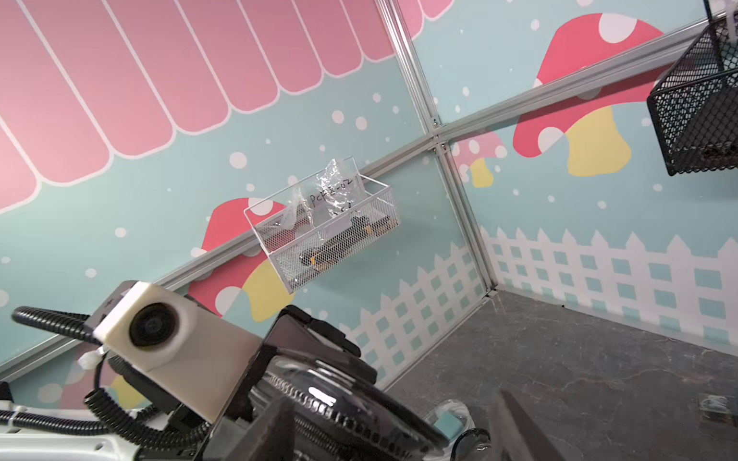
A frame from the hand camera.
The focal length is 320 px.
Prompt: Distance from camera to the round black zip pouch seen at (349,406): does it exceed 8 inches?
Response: No.

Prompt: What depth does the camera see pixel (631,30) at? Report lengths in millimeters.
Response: 414

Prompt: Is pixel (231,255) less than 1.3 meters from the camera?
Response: Yes.

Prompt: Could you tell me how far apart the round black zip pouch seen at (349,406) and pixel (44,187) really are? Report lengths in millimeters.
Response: 689

